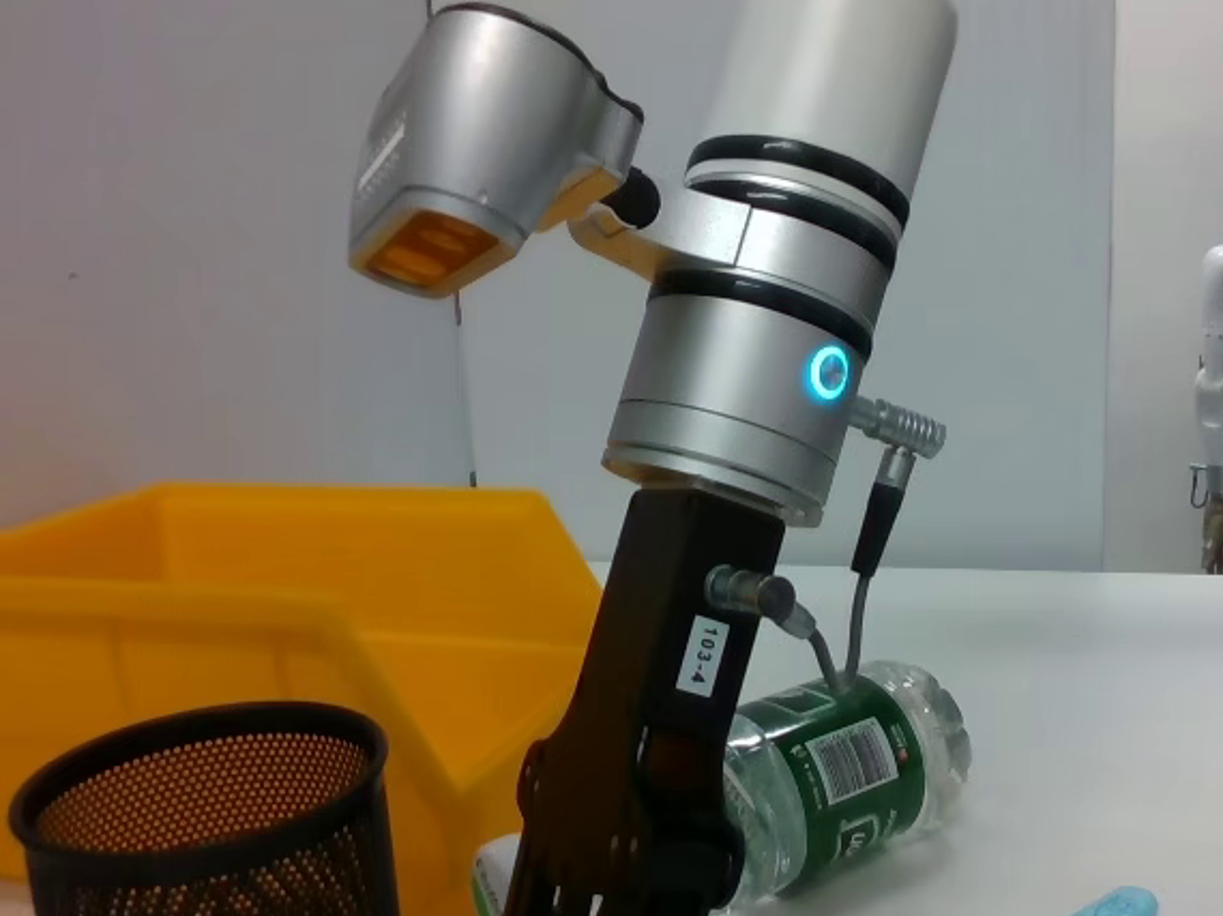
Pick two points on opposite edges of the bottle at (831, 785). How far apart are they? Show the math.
Real size ≈ 5.7 cm
Endpoints: (793, 690), (859, 853)
Apparent size = √((859 − 793)² + (853 − 690)²) = 176 px
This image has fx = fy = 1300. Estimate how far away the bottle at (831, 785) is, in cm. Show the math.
Distance from the camera = focal length × real size ÷ apparent size = 1300 × 5.7 ÷ 176 = 42.1 cm
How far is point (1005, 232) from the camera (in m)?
0.75
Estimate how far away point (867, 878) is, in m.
0.44
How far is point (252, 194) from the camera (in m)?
0.65
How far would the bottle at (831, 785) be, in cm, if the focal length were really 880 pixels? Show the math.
Distance from the camera = focal length × real size ÷ apparent size = 880 × 5.7 ÷ 176 = 28.5 cm
